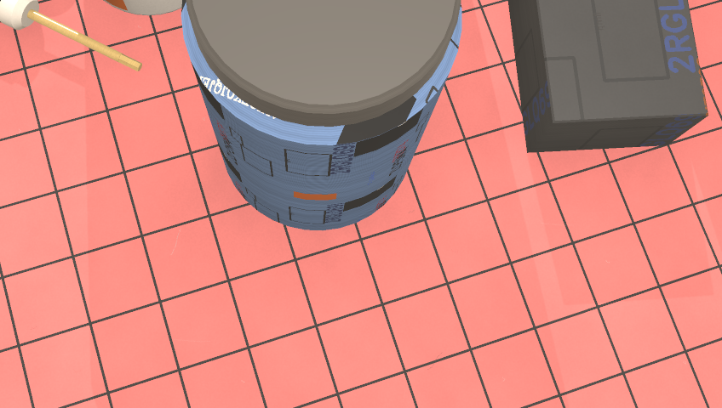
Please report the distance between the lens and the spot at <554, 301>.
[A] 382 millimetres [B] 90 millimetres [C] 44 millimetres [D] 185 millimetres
[A] 382 millimetres
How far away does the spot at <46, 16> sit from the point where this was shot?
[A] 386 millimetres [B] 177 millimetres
[A] 386 millimetres
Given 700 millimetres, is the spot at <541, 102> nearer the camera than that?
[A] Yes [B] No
[A] Yes
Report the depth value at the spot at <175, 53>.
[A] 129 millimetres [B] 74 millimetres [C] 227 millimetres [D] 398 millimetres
[D] 398 millimetres
